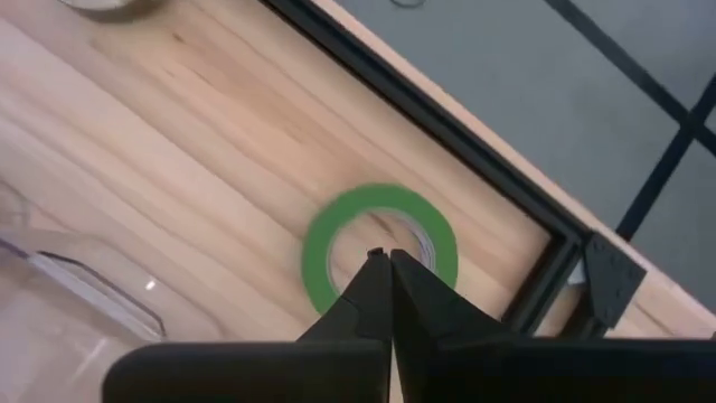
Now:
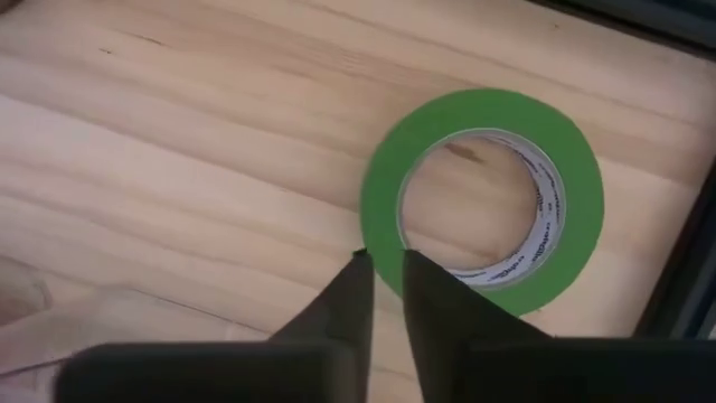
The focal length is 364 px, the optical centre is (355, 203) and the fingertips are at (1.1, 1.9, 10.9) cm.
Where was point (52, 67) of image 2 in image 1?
[124, 68]
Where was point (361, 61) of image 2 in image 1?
[337, 145]
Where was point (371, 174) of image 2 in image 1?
[320, 218]
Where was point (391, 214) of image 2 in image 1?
[324, 249]
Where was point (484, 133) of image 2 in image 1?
[397, 215]
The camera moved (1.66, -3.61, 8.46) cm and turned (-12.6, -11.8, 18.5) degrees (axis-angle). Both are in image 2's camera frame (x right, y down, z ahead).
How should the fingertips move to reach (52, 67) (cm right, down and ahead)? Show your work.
Same point in image 1: (124, 68)
Lens distortion: small
Corrected for the turn = (124, 68) rotated by (12.6, 11.8, -18.5) degrees = (162, 61)
Disparity in x = 162 - 52 = 110 px
Pixels from centre = 162 - 355 = -193 px
Depth = (focal length × move right - pixels from centre × move ahead) / disparity = (364 × 1.66 - (-193) × 8.46) / 110 = (604.24 - (-1632.78)) / 110 = 2237.02 / 110 = 20.3 cm
Right of the camera ≈ -17.2 cm
Down from the camera ≈ -7.7 cm
From the fingertips = (right, down, depth) - fingertips = (-17.2, -7.7, 20.3) - (1.1, 1.9, 10.9) = (-18.3, -9.6, 9.4) cm
Between the fingers? no
